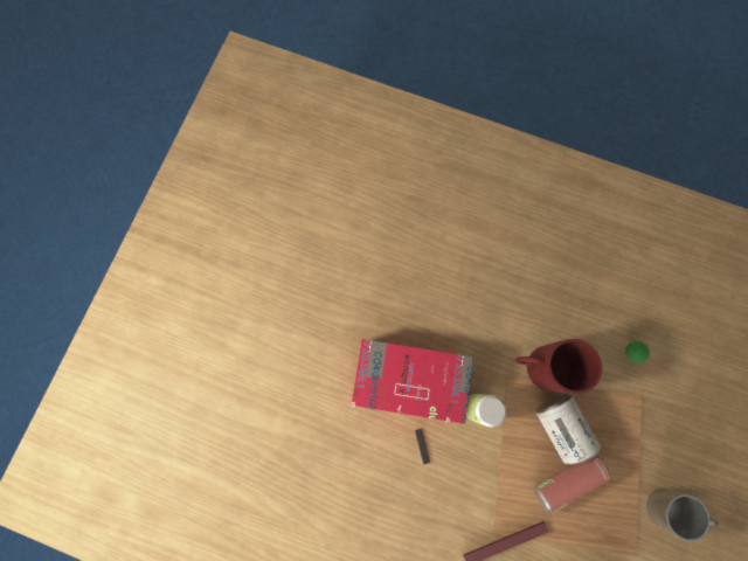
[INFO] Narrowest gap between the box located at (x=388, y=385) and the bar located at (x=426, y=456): 25 millimetres
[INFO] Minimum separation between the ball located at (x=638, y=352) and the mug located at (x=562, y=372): 106 millimetres
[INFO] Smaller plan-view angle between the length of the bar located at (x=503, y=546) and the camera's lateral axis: 20 deg
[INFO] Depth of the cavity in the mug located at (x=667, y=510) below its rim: 66 millimetres
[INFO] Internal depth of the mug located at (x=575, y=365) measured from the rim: 121 millimetres
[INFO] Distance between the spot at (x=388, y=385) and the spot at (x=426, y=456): 176 millimetres
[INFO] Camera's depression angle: 78 deg
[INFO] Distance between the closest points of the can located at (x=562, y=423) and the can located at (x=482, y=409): 82 millimetres
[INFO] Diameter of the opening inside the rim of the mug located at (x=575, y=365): 86 millimetres
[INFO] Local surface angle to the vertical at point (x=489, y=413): 90 deg
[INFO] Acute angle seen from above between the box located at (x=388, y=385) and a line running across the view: 9 deg
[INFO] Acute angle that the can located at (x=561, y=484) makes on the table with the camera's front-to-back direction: 61 deg
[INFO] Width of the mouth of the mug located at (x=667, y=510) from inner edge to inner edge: 71 millimetres
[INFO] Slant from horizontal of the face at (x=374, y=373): 0 deg
